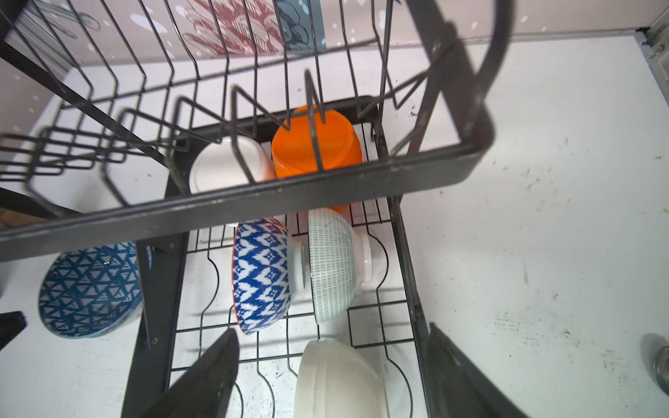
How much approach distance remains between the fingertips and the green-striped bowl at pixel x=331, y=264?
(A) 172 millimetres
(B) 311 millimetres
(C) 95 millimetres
(C)
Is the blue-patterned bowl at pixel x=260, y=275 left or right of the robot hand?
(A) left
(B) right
(A)
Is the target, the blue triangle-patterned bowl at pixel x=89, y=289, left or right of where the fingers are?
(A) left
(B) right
(A)
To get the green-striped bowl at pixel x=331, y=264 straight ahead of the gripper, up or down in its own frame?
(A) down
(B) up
(A)
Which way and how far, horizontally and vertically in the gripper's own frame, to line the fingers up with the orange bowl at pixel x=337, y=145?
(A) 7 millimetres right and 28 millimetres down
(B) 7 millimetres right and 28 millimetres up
(B)
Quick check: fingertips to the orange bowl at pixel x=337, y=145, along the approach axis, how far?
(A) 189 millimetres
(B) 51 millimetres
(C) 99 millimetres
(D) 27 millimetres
(A)
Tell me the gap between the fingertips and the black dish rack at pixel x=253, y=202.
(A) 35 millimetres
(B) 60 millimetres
(B)
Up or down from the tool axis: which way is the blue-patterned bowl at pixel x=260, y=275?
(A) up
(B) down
(B)
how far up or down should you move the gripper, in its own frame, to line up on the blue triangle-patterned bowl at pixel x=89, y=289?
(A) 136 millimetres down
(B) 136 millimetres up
(A)
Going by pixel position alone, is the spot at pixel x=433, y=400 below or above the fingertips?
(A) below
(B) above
(A)
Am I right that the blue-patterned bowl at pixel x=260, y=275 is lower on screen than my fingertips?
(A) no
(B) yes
(A)
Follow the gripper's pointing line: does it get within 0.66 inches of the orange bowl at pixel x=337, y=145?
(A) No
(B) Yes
(A)
